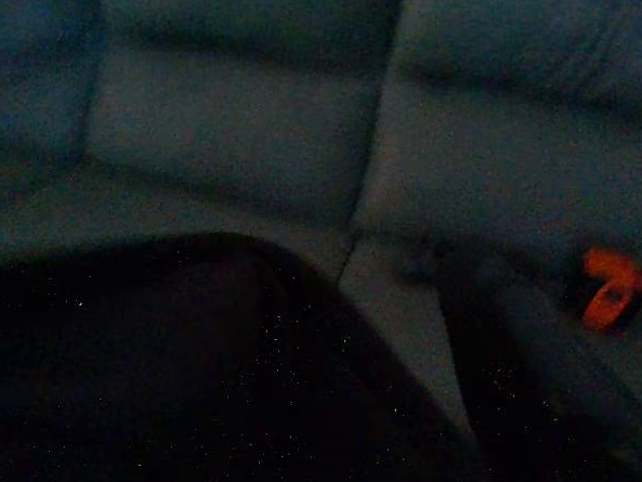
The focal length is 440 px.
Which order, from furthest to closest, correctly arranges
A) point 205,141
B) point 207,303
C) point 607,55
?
point 205,141, point 607,55, point 207,303

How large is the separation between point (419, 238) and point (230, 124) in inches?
13.49

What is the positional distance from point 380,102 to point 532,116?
21.4 centimetres

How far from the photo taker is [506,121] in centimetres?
60.6

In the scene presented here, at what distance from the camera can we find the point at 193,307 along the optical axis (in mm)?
73

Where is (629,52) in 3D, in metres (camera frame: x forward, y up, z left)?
(0.549, 0.240, -0.392)

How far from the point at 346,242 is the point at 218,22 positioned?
39.0cm

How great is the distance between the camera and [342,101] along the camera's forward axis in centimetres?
65.7

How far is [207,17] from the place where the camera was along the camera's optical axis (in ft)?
2.144

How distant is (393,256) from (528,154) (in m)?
0.233

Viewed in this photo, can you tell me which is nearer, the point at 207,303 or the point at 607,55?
the point at 207,303

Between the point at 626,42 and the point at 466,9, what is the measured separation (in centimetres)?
20.3

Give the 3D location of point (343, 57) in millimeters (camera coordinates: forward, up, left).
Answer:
(646, 275, -33)

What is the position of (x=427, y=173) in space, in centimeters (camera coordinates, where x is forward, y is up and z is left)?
(63.1, 9.8, -15.3)

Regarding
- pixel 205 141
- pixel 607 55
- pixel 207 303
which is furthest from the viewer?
pixel 205 141

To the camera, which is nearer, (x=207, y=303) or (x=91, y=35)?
(x=207, y=303)

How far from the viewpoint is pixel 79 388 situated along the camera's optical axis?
77 mm

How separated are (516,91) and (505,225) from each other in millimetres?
193

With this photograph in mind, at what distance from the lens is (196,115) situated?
683 mm

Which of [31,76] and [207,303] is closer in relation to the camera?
[207,303]

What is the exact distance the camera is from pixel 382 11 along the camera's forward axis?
0.599 m

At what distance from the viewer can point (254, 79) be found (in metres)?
0.672

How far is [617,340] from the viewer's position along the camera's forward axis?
53.2cm
